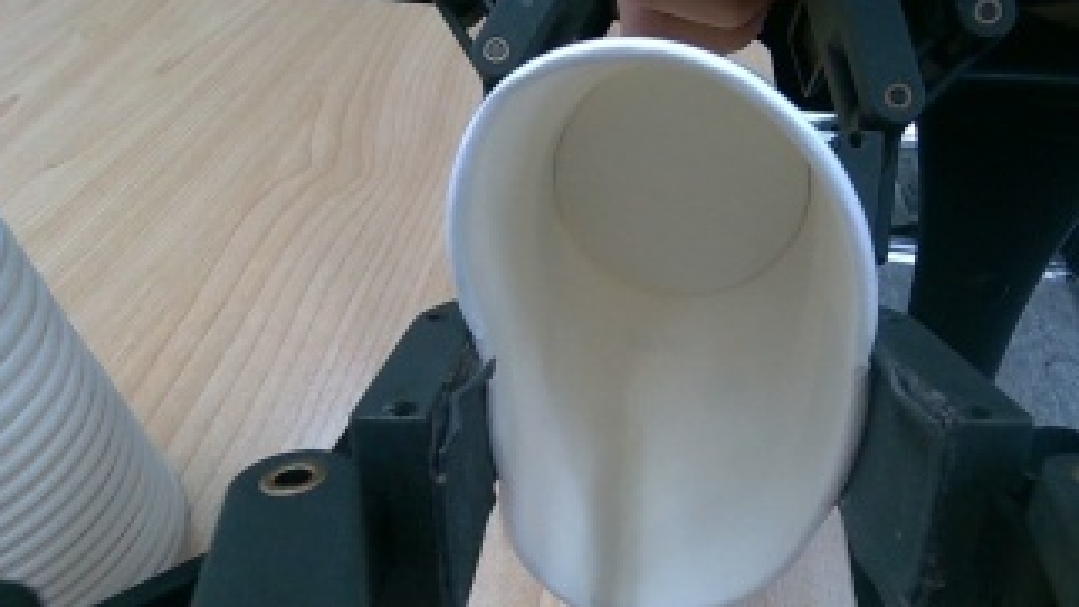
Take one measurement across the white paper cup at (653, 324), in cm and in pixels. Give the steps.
Real size: about 5.1 cm
Endpoints: (492, 358), (872, 280)
Size in the image = sqrt((872 - 492)^2 + (358 - 280)^2) = 388 px
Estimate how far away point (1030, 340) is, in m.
1.130
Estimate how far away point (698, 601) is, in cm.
10.3
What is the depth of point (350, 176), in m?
0.328
